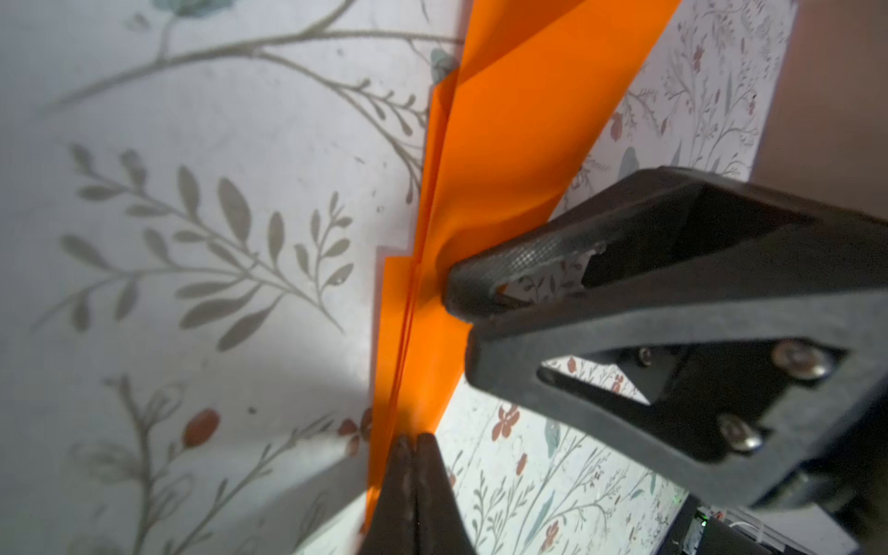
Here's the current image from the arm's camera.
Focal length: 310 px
1. Is the orange sheet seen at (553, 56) found on the right side of the jaws from the camera's view? Answer yes or no.
yes
2. Would the hand remain short of the orange sheet following a 12 cm forward move along its axis? Answer yes or no.
no
3. in gripper-cam coordinates, is the orange sheet an up move or a down move?
up
